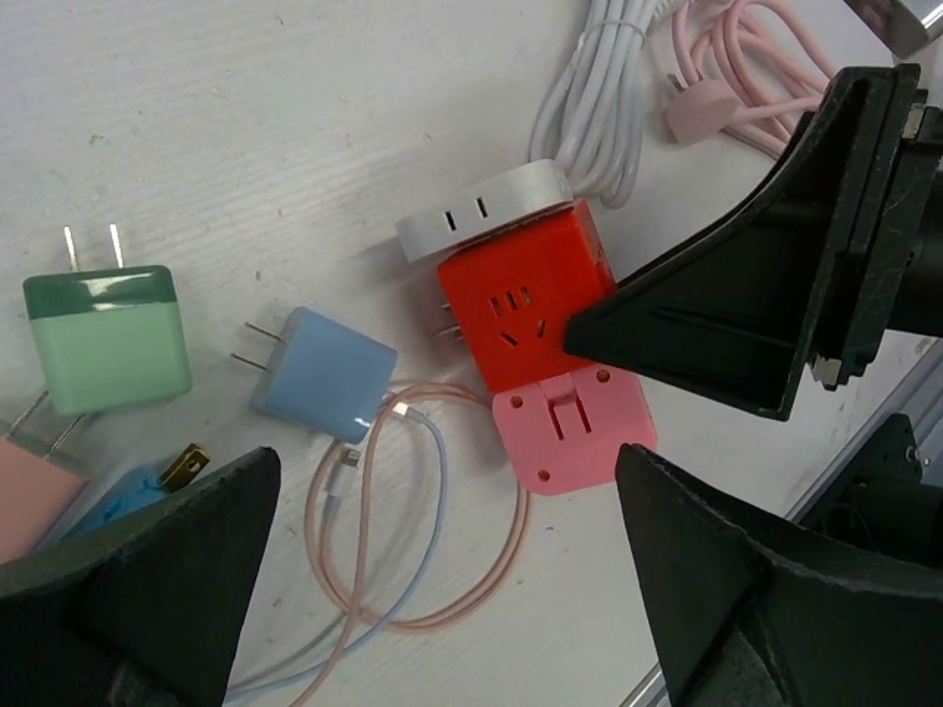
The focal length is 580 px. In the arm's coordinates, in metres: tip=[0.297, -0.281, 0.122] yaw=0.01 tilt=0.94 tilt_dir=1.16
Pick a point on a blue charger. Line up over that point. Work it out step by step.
Blue charger: pixel (320, 373)
Going straight down, the gripper lands at: (349, 419)
Gap right in the image ≈ -0.012 m
Gap up in the image ≈ 0.018 m
Image right, in the arm's axes = (cos(yaw), sin(yaw)) = (cos(0.01), sin(0.01)) = (1.000, 0.010)
Image up, in the arm's axes = (-sin(yaw), cos(yaw)) = (-0.010, 1.000)
Move = gap right × image right + gap up × image up = -0.012 × (1.000, 0.010) + 0.018 × (-0.010, 1.000) = (-0.012, 0.018) m
Goal = tip + move = (0.297, -0.281) + (-0.012, 0.018) = (0.285, -0.263) m
Distance to move = √((-0.012)² + 0.018²) = 0.022 m
Lined up before the move (within 0.02 m)? 0.022 ≥ 0.02, so no
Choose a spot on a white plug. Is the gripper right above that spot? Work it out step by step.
White plug: pixel (479, 215)
Going straight down, the gripper lands at: (349, 419)
Gap right in the image ≈ 0.035 m
Gap up in the image ≈ 0.075 m
Image right, in the arm's axes = (cos(yaw), sin(yaw)) = (cos(0.01), sin(0.01)) = (1.000, 0.010)
Image up, in the arm's axes = (-sin(yaw), cos(yaw)) = (-0.010, 1.000)
Move = gap right × image right + gap up × image up = 0.035 × (1.000, 0.010) + 0.075 × (-0.010, 1.000) = (0.034, 0.075) m
Goal = tip + move = (0.297, -0.281) + (0.034, 0.075) = (0.331, -0.206) m
Distance to move = √(0.034² + 0.075²) = 0.082 m
Lined up (within 0.02 m)? 0.082 ≥ 0.02, so no
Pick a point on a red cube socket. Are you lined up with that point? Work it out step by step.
Red cube socket: pixel (523, 301)
Going straight down, the gripper lands at: (349, 419)
Gap right in the image ≈ 0.054 m
Gap up in the image ≈ 0.045 m
Image right, in the arm's axes = (cos(yaw), sin(yaw)) = (cos(0.01), sin(0.01)) = (1.000, 0.010)
Image up, in the arm's axes = (-sin(yaw), cos(yaw)) = (-0.010, 1.000)
Move = gap right × image right + gap up × image up = 0.054 × (1.000, 0.010) + 0.045 × (-0.010, 1.000) = (0.054, 0.046) m
Goal = tip + move = (0.297, -0.281) + (0.054, 0.046) = (0.351, -0.235) m
Distance to move = √(0.054² + 0.046²) = 0.071 m
Lined up (within 0.02 m)? 0.071 ≥ 0.02, so no
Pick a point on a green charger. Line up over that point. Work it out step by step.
Green charger: pixel (106, 332)
Going straight down, the gripper lands at: (349, 419)
Gap right in the image ≈ -0.080 m
Gap up in the image ≈ 0.032 m
Image right, in the arm's axes = (cos(yaw), sin(yaw)) = (cos(0.01), sin(0.01)) = (1.000, 0.010)
Image up, in the arm's axes = (-sin(yaw), cos(yaw)) = (-0.010, 1.000)
Move = gap right × image right + gap up × image up = -0.080 × (1.000, 0.010) + 0.032 × (-0.010, 1.000) = (-0.080, 0.031) m
Goal = tip + move = (0.297, -0.281) + (-0.080, 0.031) = (0.217, -0.250) m
Distance to move = √((-0.080)² + 0.031²) = 0.086 m
Lined up before the move (within 0.02 m)? 0.086 ≥ 0.02, so no
